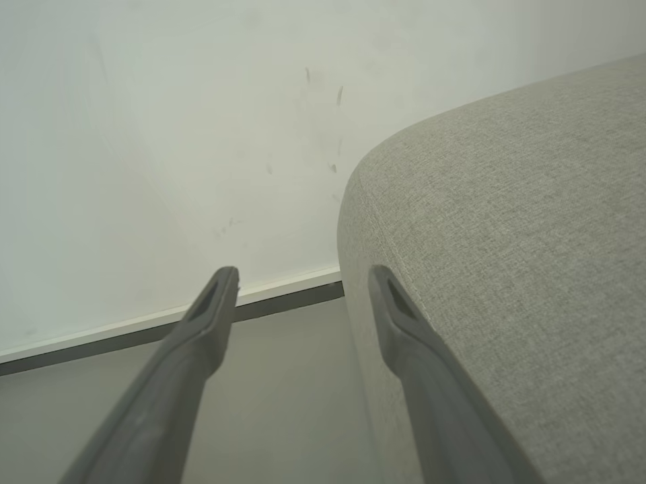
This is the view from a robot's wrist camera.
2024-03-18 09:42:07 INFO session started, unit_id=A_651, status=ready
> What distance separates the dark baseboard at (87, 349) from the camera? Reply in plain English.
Approximately 64.5 cm.
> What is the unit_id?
The unit_id is A_651.
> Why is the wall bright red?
The wall isn't red; it is white or very pale, with a few dark scuff marks.
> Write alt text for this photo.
Two open gray gripper fingers in front of a rounded, gray fabric-covered object beside a scuffed pale wall.
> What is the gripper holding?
The gripper doesn't appear to be holding anything; its fingers are open.
